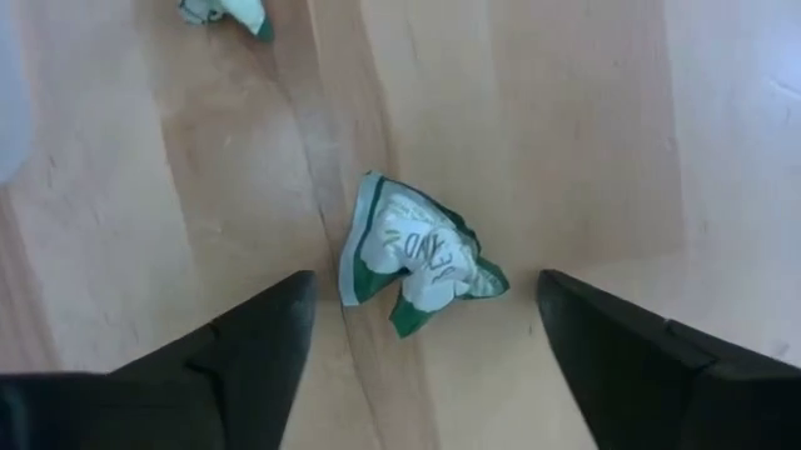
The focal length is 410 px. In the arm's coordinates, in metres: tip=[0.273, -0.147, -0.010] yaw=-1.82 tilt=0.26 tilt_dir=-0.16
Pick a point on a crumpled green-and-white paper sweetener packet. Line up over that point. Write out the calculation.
Crumpled green-and-white paper sweetener packet: at (417, 254)
Spot straight below the gripper: (438, 294)
Offset right in the image ≈ -0.006 m
Offset up in the image ≈ 0.012 m
Image right, in the arm's axes = (cos(yaw), sin(yaw)) = (cos(-1.82), sin(-1.82)) = (-0.247, -0.969)
Image up, in the arm's axes = (-sin(yaw), cos(yaw)) = (0.969, -0.247)
Move = offset right × image right + offset up × image up = -0.006 × (-0.247, -0.969) + 0.012 × (0.969, -0.247) = (0.013, 0.003) m
New position = tip + move = (0.273, -0.147) + (0.013, 0.003) = (0.286, -0.144) m
Length of the move = √(0.013² + 0.003²) = 0.013 m
Lined up to begin with (within 0.02 m)? 0.013 < 0.02, so yes
